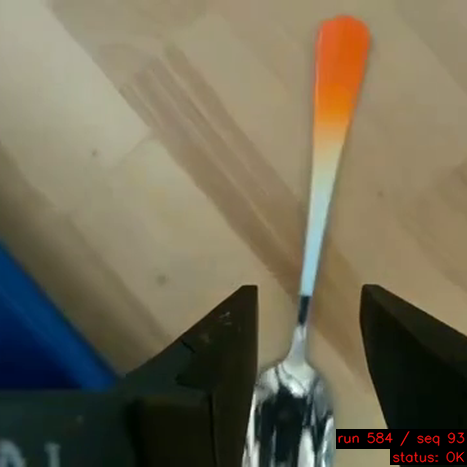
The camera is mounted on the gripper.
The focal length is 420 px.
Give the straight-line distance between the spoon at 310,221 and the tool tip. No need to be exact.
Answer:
44 mm
